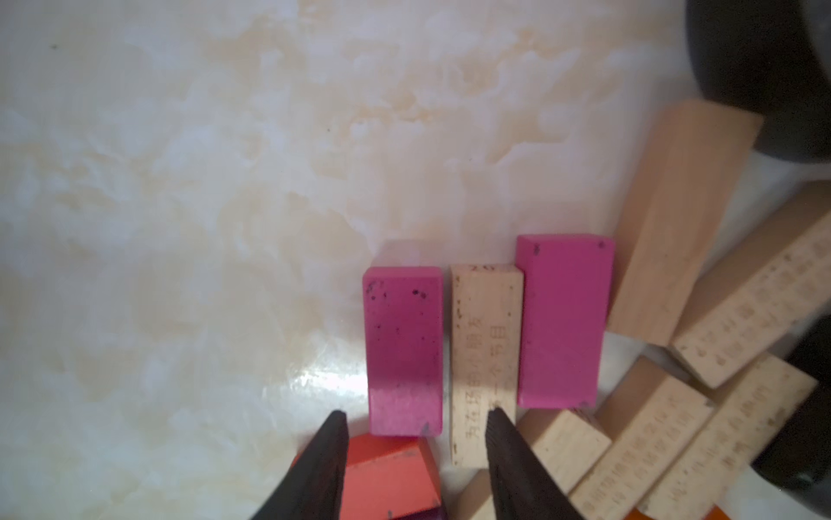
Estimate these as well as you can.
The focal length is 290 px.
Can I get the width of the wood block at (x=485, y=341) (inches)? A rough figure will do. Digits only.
1
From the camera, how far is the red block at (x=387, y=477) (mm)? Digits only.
122
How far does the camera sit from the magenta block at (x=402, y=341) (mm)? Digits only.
108
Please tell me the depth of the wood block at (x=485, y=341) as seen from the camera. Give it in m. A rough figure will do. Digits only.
0.11
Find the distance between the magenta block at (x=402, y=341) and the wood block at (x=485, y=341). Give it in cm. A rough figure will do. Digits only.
3
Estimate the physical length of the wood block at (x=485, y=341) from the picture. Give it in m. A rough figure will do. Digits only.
0.08
